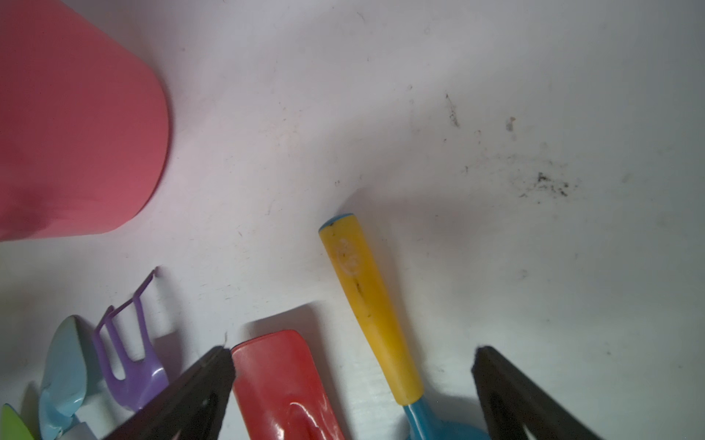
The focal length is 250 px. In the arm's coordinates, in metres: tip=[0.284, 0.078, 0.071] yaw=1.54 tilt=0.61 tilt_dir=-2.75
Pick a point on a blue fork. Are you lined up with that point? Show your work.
Blue fork: at (366, 304)
Where the gripper would land if it went straight down: (376, 323)
Error right in the image: about -0.005 m
Error up in the image: about 0.010 m
Image right, in the arm's axes = (cos(yaw), sin(yaw)) = (cos(1.54), sin(1.54)) = (0.031, 1.000)
Image up, in the arm's axes = (-sin(yaw), cos(yaw)) = (-1.000, 0.031)
Move = error right * image right + error up * image up = -0.005 * (0.031, 1.000) + 0.010 * (-1.000, 0.031) = (-0.010, -0.005) m
Goal = tip + move = (0.284, 0.078) + (-0.010, -0.005) = (0.274, 0.073) m
Length of the move = sqrt((-0.010)^2 + (-0.005)^2) = 0.011 m
Lined up (within 0.02 m)? 0.011 < 0.02, so yes
